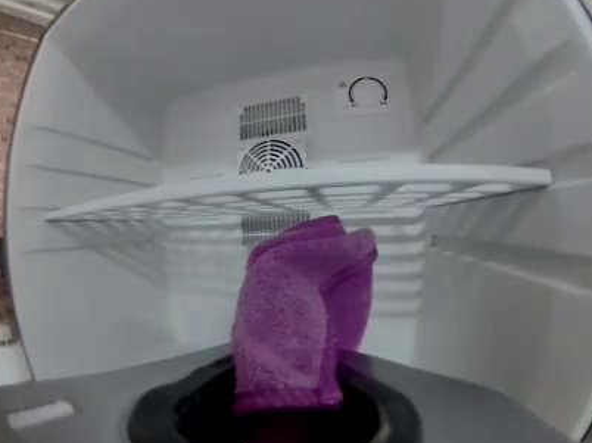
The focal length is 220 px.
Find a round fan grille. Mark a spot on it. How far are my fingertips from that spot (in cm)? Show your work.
Where the fingertips would meet: pixel (263, 338), depth: about 10.7 cm
Round fan grille: pixel (270, 155), depth: about 25.9 cm
Forward = object depth - fingertip depth = 25.9 - 10.7 = 15.2 cm
Right of the fingertips: about -0.1 cm
Down from the fingertips: about -14.8 cm
Total distance = sqrt(forward^2 + right^2 + down^2) = sqrt(15.2^2 + (-0.1)^2 + (-14.8)^2) = 21.2 cm
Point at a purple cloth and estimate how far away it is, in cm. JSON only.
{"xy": [283, 351], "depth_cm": 7.6}
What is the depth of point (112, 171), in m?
0.23
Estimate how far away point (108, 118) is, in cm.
21.4
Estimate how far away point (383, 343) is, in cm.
22.9
